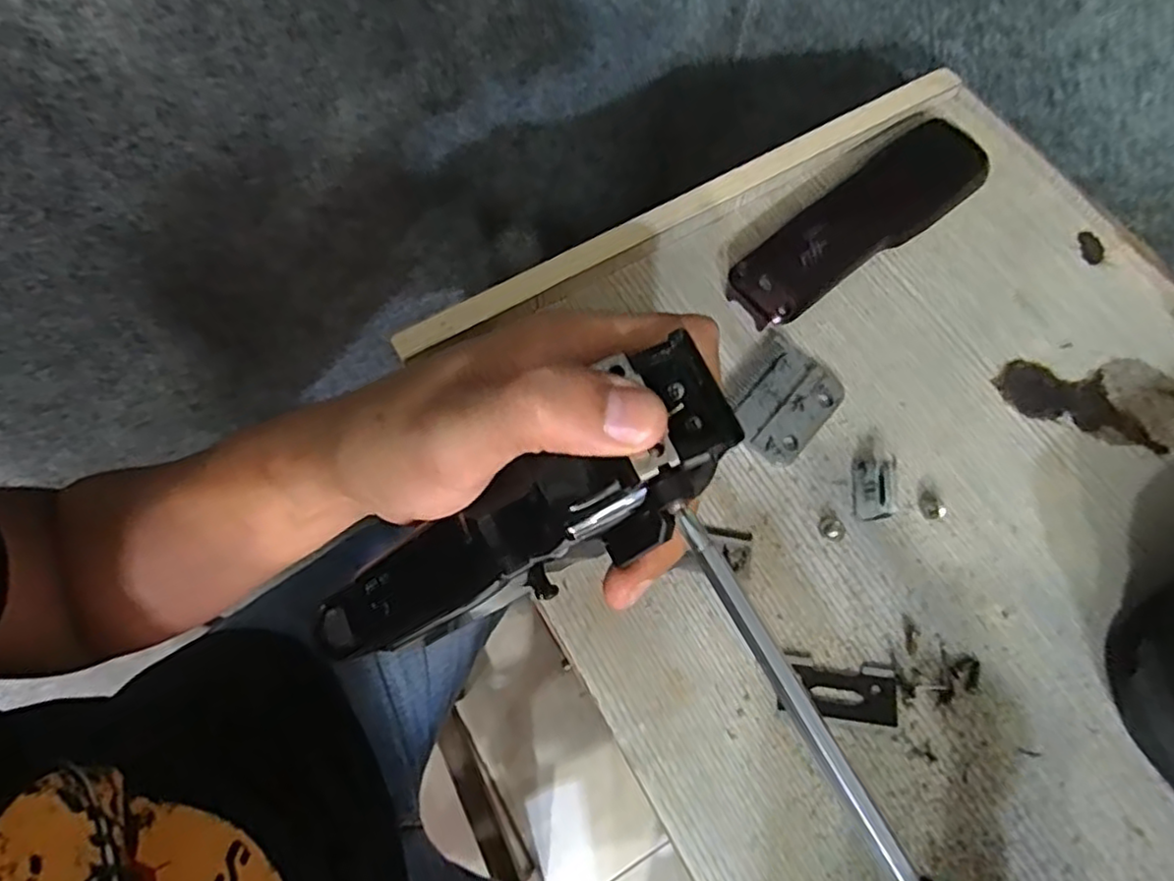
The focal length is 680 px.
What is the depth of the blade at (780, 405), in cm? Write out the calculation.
Edge pixels: (817, 360), (745, 446)
Real size ≈ 4.5 cm
Size in the image = √((817 − 745)² + (446 − 360)²) = 112 px
Distance from the camera = focal length × real size ÷ size in the image = 680 × 4.5 ÷ 112 = 27.3 cm
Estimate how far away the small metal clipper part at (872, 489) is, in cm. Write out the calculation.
Edge pixels: (873, 457), (873, 521)
Real size ≈ 2.4 cm
Size in the image = 521 − 457 = 64 px
Distance from the camera = focal length × real size ÷ size in the image = 680 × 2.4 ÷ 64 = 25.5 cm
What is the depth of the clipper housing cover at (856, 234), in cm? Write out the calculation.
Edge pixels: (745, 310), (970, 138)
Real size ≈ 12.4 cm
Size in the image = √((970 − 745)² + (310 − 138)²) = 283 px
Distance from the camera = focal length × real size ÷ size in the image = 680 × 12.4 ÷ 283 = 29.8 cm
